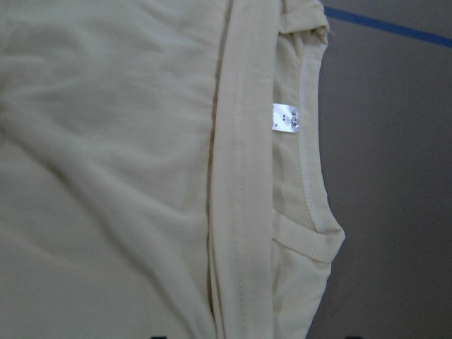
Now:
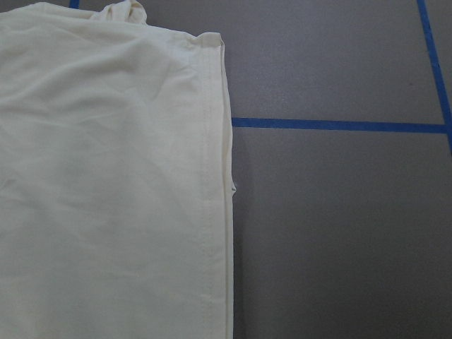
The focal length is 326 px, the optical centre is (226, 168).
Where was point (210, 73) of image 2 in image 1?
out of view
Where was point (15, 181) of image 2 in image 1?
[95, 21]
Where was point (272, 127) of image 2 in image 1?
[382, 28]
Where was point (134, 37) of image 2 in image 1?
out of view
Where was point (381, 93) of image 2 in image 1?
out of view
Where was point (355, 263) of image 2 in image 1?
out of view
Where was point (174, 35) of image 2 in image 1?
out of view
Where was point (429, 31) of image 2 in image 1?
out of view
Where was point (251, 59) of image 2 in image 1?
out of view
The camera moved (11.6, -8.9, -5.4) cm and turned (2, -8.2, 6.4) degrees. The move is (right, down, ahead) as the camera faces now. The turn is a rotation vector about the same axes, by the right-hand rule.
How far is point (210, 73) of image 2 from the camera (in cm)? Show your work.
Match in image 1: out of view, so can't triangulate
Depth: about 32.9 cm
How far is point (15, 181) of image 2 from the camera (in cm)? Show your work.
Match in image 1: (95, 21)
Lens distortion: small
Corrected for the turn = (95, 21) rotated by (-2, 8.2, -6.4) degrees = (134, 53)
Parallax in y = 53 - 181 = -128 px
Pixels from centre = 53 - 168 = -115 px
Depth = (focal length * move down - pixels from centre * move ahead) / parallax = (326 * (-8.9) - (-115) * (-5.4)) / (-128) = (-2901.4 - 621) / (-128) = -3522.4 / (-128) = 27.5 cm
